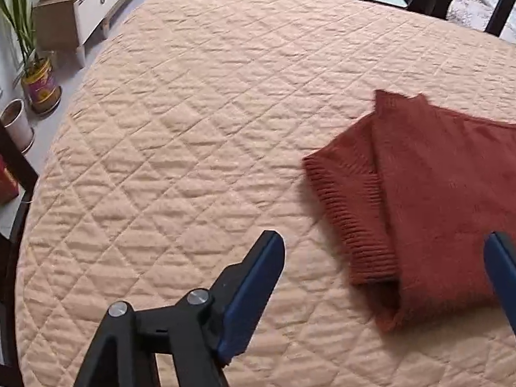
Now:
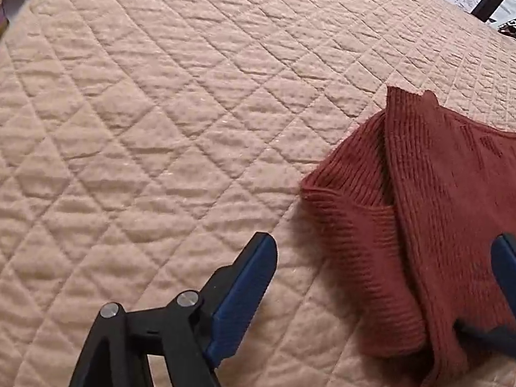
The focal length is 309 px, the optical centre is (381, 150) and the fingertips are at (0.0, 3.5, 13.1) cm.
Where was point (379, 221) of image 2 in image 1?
[367, 185]
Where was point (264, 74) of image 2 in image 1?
[281, 95]
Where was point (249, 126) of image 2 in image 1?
[270, 127]
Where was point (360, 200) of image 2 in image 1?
[352, 171]
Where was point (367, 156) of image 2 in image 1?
[360, 142]
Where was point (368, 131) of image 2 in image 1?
[360, 126]
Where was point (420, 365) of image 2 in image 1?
[396, 300]
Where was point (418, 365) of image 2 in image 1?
[395, 300]
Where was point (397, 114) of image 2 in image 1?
[384, 111]
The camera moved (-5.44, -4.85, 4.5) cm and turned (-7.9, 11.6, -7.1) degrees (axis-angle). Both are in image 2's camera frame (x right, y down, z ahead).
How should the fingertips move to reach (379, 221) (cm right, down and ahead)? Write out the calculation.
In image 1: (367, 185)
Lens distortion: small
Without the rotation = (367, 185) rotated by (7.9, -11.6, 7.1) degrees = (301, 137)
Disparity in y = 137 - 221 = -84 px
Pixels from centre = 137 - 150 = -13 px
Depth = (focal length · move down - pixels from centre · move ahead) / disparity = (309 · (-4.85) - (-13) · 4.5) / (-84) = (-1498.65 - (-58.5)) / (-84) = -1440.15 / (-84) = 17.1 cm
Right of the camera = (x - centre x) · depth / focal length = (379 - 381) · 17.1 / 309 = -0.1 cm
Down from the camera = (y - centre y) · depth / focal length = (221 - 150) · 17.1 / 309 = 3.9 cm
From the fingertips = (right, down, depth) - fingertips = (-0.1, 3.9, 17.1) - (0.0, 3.5, 13.1) = (-0.1, 0.4, 4.0) cm
Is that point where the fingertips would close? no
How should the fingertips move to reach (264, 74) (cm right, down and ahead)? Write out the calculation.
In image 1: (281, 95)
Lens distortion: significant, but it mostly cancels in the depth
Without the rotation = (281, 95) rotated by (7.9, -11.6, 7.1) degrees = (212, 24)
Disparity in x = 212 - 264 = -52 px
Pixels from centre = 212 - 381 = -169 px
Depth = (focal length · move right - pixels from centre · move ahead) / disparity = (309 · (-5.44) - (-169) · 4.5) / (-52) = (-1680.96 - (-760.5)) / (-52) = -920.46 / (-52) = 17.7 cm
Right of the camera ≈ -7.2 cm
Down from the camera ≈ -4.7 cm
From the fingertips = (right, down, depth) - fingertips = (-7.2, -4.7, 17.7) - (0.0, 3.5, 13.1) = (-7.2, -8.2, 4.6) cm
Is that point where the fingertips would close? no
